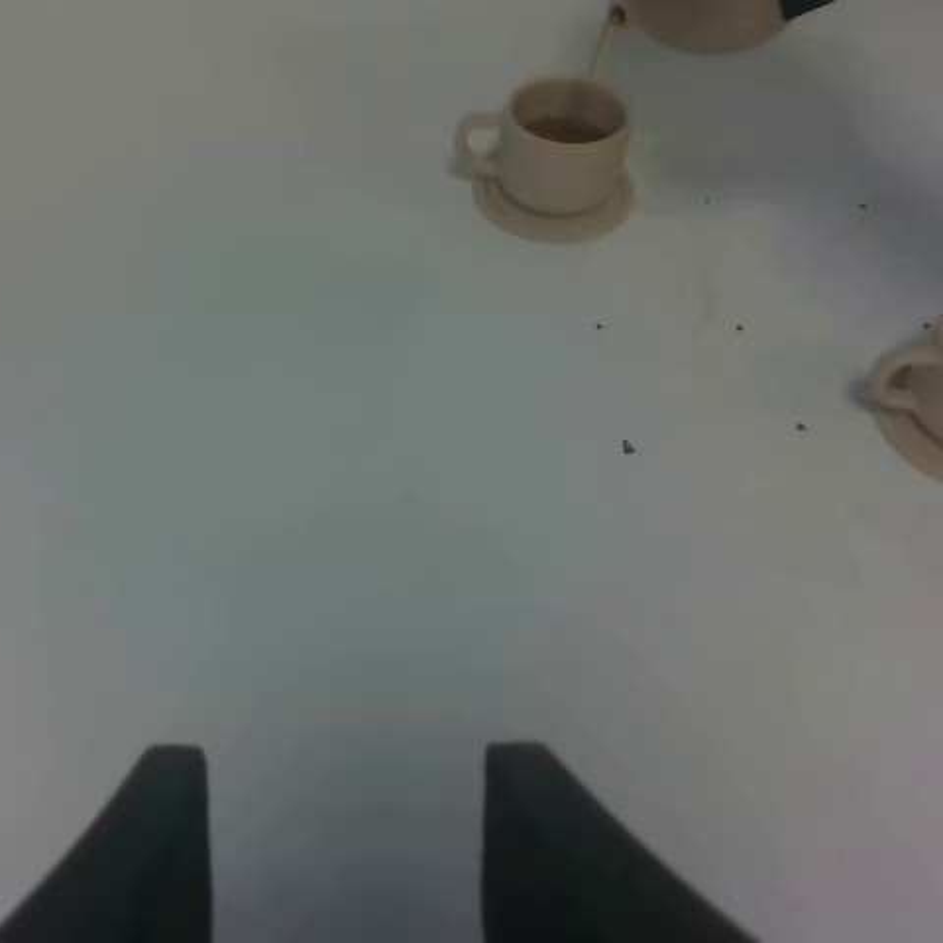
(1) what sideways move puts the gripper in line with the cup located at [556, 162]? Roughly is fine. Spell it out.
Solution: right: ten centimetres
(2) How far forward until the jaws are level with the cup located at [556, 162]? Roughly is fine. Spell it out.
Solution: forty-three centimetres
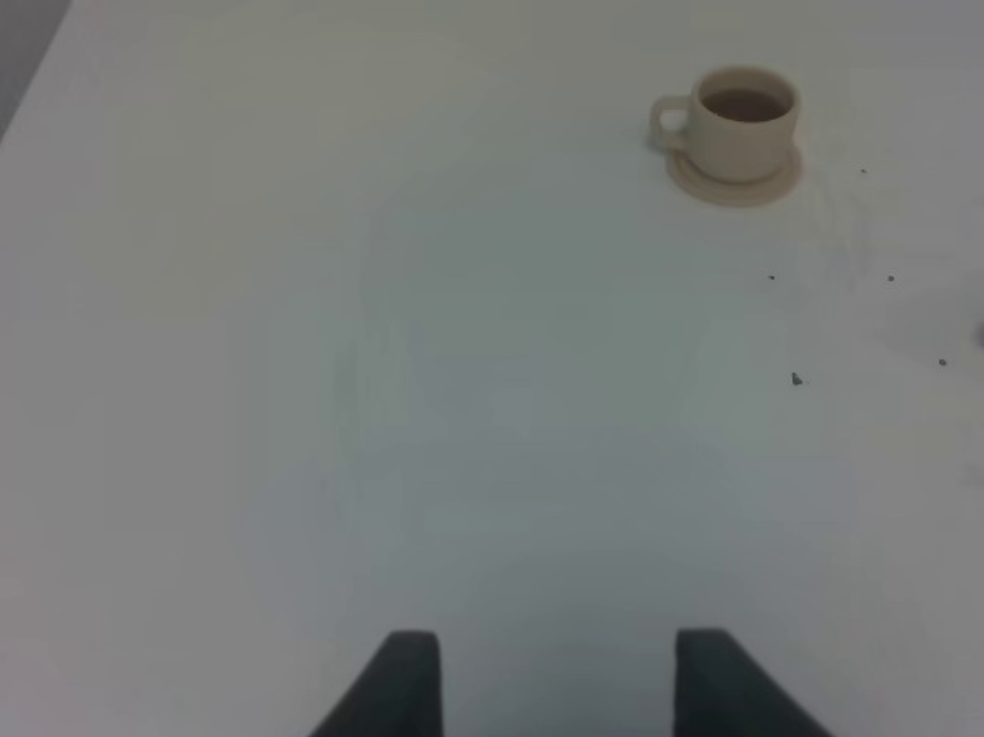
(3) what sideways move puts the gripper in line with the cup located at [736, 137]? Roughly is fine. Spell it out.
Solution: right: ten centimetres
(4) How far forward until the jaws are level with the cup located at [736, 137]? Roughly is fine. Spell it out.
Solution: forty-three centimetres
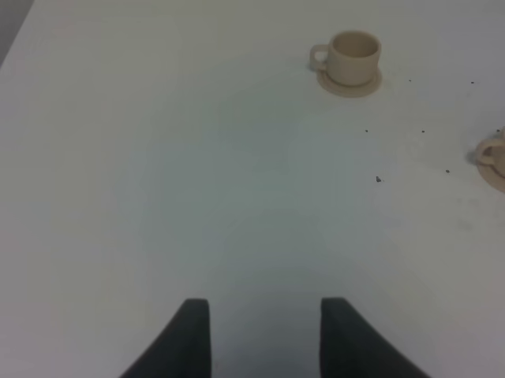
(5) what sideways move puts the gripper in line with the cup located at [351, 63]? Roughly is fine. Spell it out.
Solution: right: ten centimetres
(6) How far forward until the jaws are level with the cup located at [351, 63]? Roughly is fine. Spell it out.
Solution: forty-three centimetres
